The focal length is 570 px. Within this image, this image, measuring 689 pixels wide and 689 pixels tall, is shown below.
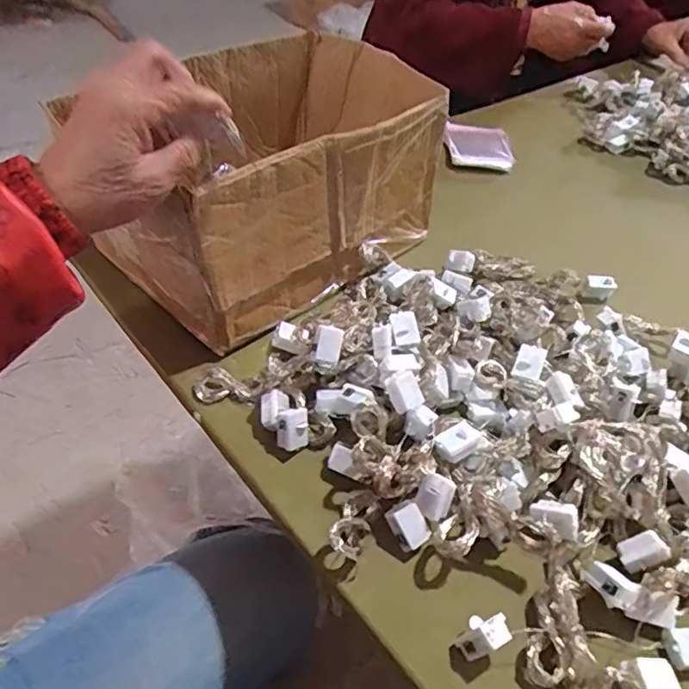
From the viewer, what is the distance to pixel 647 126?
0.800 metres

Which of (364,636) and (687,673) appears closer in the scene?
(687,673)

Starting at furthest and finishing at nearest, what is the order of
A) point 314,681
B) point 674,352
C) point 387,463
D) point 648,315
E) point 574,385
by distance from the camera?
1. point 314,681
2. point 648,315
3. point 674,352
4. point 574,385
5. point 387,463

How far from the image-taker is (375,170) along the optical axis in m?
0.486

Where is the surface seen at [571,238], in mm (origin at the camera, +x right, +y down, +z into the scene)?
(265, -123, 669)

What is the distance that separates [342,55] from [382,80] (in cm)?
5.1

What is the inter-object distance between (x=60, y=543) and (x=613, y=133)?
3.440 feet

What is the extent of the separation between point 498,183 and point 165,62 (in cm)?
48.2

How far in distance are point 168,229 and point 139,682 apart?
12.22 inches

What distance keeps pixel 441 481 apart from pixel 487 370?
11.4 centimetres

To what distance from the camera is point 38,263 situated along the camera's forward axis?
28.9 centimetres

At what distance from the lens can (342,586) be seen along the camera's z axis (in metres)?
0.340

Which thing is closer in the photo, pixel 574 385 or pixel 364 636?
pixel 574 385

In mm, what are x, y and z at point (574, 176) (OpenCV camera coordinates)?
(306, -224, 762)

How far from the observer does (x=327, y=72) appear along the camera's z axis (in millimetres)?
623

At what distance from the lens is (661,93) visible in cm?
91.6

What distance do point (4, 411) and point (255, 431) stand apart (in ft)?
3.496

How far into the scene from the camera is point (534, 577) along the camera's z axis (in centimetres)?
35.3

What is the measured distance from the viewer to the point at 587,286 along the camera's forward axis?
548 millimetres

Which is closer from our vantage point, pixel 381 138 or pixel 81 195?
pixel 81 195

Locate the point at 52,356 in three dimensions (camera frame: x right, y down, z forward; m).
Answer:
(-0.657, 0.026, 1.288)

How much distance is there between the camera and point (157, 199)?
0.338 meters

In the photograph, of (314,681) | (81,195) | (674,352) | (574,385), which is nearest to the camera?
(81,195)
